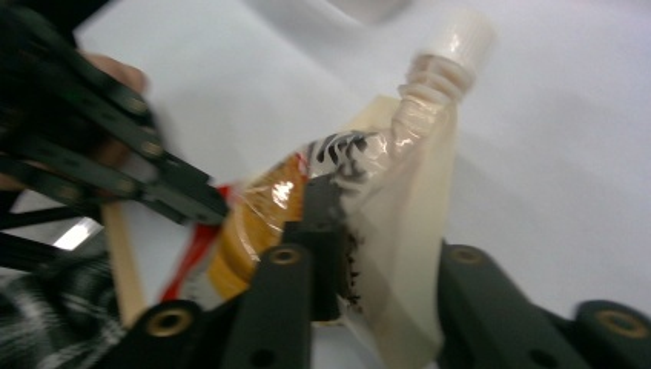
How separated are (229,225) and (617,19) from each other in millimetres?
183

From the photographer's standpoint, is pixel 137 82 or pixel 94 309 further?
pixel 94 309

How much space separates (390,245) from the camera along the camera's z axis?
7.8cm

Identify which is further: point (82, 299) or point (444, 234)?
point (82, 299)

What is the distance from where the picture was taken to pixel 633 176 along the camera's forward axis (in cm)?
11.6

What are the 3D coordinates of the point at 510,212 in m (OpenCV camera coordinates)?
(0.071, 0.011, 0.126)

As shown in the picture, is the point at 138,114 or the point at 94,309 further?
the point at 94,309

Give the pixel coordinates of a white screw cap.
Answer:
[462, 34]

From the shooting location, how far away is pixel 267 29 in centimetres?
23.8

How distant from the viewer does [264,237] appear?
112mm

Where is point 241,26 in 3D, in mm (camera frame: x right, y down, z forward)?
(-63, -119, 252)

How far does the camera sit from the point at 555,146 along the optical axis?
0.130m

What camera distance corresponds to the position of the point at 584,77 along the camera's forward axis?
5.40 inches

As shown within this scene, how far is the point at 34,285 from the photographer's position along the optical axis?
268 mm

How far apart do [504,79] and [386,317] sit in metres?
0.128

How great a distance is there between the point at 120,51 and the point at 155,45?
49 mm

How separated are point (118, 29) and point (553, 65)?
0.377 m

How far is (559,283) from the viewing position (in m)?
0.111
